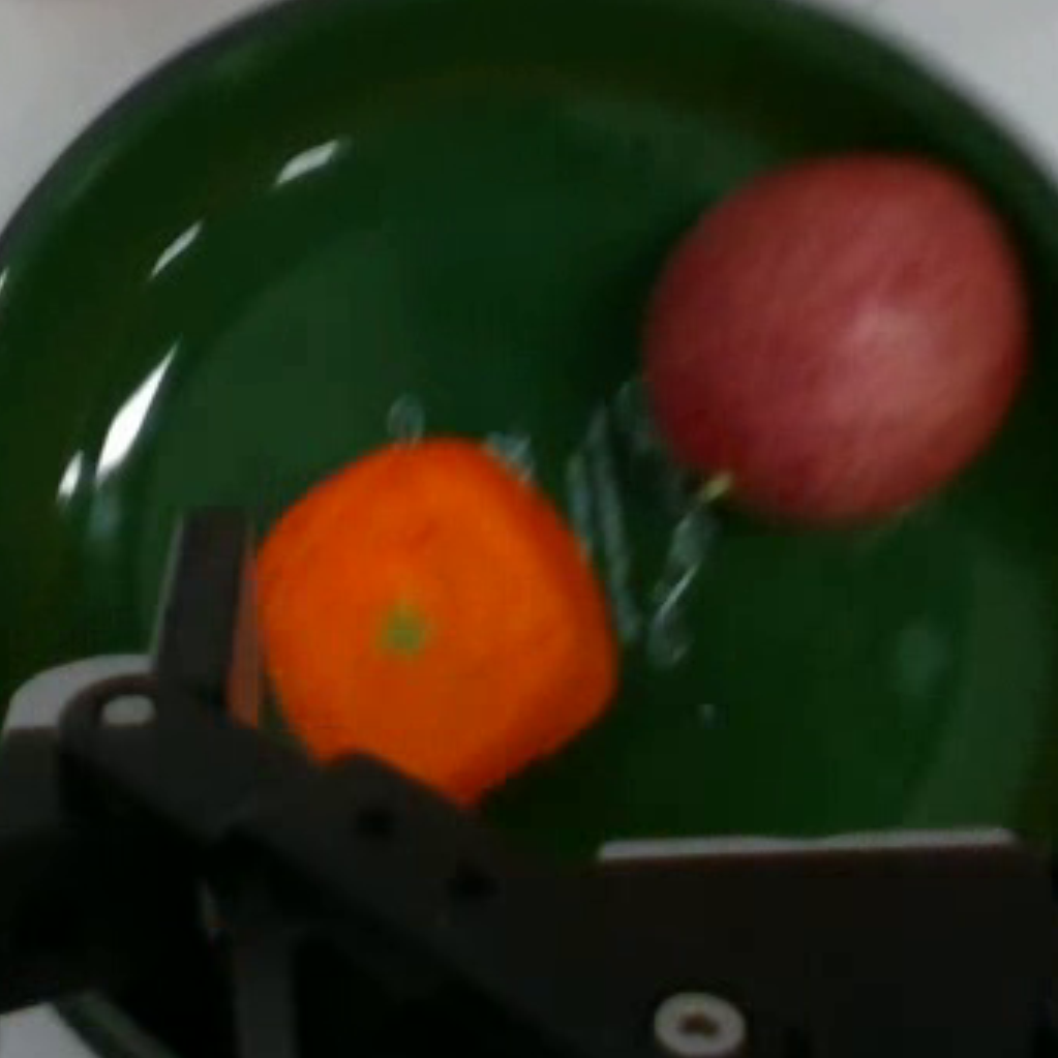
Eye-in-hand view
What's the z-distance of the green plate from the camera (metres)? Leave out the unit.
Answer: 0.353
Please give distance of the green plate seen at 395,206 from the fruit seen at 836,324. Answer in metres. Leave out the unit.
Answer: 0.098
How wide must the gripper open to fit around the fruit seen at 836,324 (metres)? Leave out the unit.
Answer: 0.059
